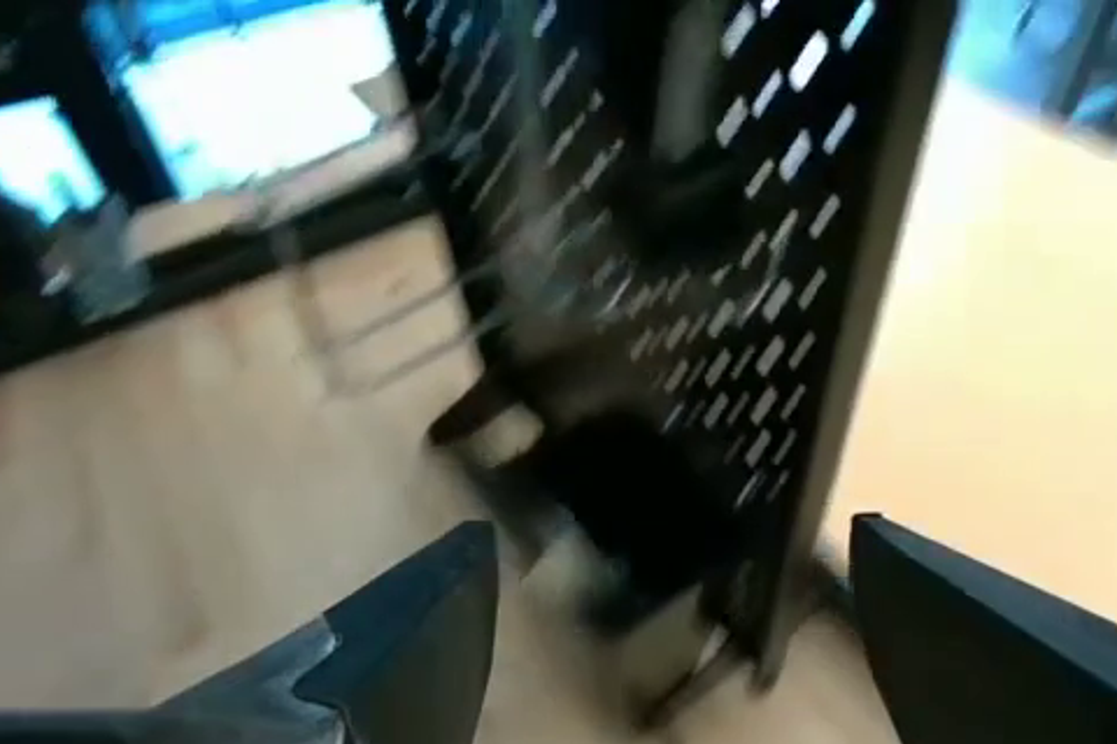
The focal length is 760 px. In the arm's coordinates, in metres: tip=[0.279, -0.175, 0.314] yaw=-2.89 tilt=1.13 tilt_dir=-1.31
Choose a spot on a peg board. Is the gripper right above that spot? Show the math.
Peg board: at (729, 333)
Going straight down, the gripper lands: below the image
Error right in the image ≈ 0.030 m
Error up in the image ≈ 0.146 m
Image right, in the arm's axes = (cos(yaw), sin(yaw)) = (cos(-2.89), sin(-2.89)) = (-0.969, -0.249)
Image up, in the arm's axes = (-sin(yaw), cos(yaw)) = (0.249, -0.969)
Move = error right * image right + error up * image up = 0.030 * (-0.969, -0.249) + 0.146 * (0.249, -0.969) = (0.007, -0.149) m
Goal = tip + move = (0.279, -0.175) + (0.007, -0.149) = (0.286, -0.324) m
Distance to move = sqrt(0.007^2 + (-0.149)^2) = 0.149 m
Lined up (within 0.02 m)? 0.149 >= 0.02, so no
